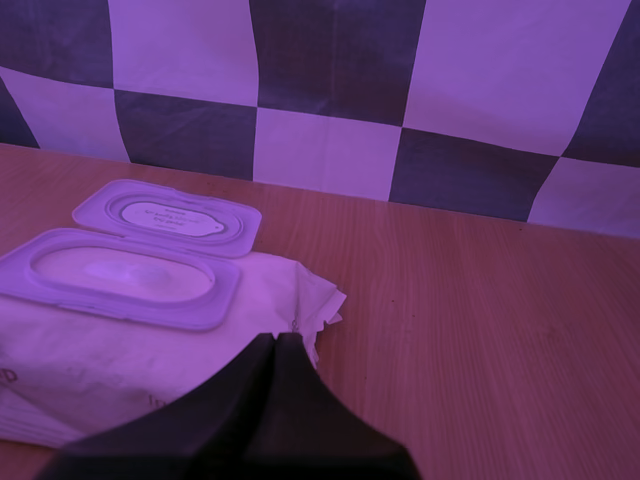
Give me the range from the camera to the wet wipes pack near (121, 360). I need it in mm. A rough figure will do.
155
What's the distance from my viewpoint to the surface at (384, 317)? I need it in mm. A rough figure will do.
294
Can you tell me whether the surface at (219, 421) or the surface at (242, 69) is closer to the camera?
surface at (219, 421)
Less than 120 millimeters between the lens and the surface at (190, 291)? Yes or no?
No.
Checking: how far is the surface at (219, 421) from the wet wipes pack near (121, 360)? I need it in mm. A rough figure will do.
114
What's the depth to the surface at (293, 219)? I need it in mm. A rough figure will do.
393
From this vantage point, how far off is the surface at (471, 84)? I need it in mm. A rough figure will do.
356
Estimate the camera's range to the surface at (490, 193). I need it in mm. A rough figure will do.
419
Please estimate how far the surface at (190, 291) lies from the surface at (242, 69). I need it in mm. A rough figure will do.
284
